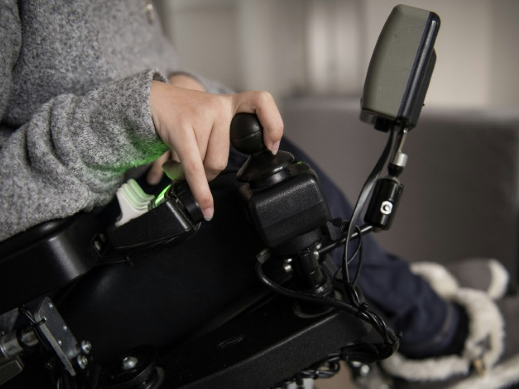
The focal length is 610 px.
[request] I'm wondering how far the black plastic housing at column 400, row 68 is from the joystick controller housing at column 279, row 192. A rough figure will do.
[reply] roughly 159 mm
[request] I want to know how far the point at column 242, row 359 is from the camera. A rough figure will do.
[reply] roughly 524 mm
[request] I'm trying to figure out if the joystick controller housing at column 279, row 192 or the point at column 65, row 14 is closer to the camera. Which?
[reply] the joystick controller housing at column 279, row 192
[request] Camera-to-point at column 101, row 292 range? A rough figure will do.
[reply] roughly 584 mm
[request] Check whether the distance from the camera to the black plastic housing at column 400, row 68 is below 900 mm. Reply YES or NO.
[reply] YES
